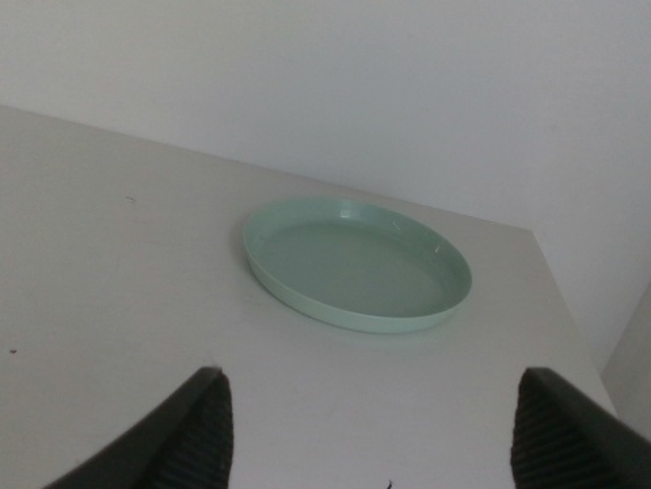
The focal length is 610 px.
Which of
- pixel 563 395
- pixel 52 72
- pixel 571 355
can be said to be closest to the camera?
pixel 563 395

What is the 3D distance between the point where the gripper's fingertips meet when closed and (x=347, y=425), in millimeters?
234

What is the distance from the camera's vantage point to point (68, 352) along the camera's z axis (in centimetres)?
34.9

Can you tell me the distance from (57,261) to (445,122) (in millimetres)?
385

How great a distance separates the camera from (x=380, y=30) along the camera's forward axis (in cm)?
58.2

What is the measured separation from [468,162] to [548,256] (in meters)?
0.146

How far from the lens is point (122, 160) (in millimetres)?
597

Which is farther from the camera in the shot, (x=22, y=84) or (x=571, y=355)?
(x=22, y=84)

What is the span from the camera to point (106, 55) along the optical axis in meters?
0.616

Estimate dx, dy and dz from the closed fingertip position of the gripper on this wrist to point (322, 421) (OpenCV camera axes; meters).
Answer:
(-0.011, 0.066, 0.222)

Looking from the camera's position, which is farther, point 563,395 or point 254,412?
point 254,412

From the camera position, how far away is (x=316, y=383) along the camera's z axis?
0.368m

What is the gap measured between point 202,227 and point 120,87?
0.216 m

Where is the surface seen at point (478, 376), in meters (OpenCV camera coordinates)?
(0.102, 0.088, 0.407)

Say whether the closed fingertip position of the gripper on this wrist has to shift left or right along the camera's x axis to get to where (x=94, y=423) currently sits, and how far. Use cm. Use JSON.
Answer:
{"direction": "left", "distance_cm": 12.5}

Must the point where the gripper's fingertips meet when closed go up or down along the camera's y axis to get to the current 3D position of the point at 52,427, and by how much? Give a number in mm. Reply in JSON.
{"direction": "down", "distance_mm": 56}

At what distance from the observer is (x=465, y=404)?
37.9 centimetres

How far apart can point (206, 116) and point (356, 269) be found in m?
0.251

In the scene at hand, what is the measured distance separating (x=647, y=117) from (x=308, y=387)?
0.456 meters

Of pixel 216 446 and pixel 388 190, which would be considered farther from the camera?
pixel 388 190

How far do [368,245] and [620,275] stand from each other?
1.067 ft

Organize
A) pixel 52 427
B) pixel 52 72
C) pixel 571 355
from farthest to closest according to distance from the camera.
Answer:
pixel 52 72, pixel 571 355, pixel 52 427

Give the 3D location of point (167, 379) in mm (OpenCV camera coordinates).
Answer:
(-89, 76, 346)

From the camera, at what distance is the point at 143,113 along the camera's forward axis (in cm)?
64.2

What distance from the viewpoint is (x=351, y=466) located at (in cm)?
31.6

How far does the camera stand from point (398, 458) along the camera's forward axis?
1.073 feet

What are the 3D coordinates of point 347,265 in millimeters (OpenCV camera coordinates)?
(18, 17, 504)
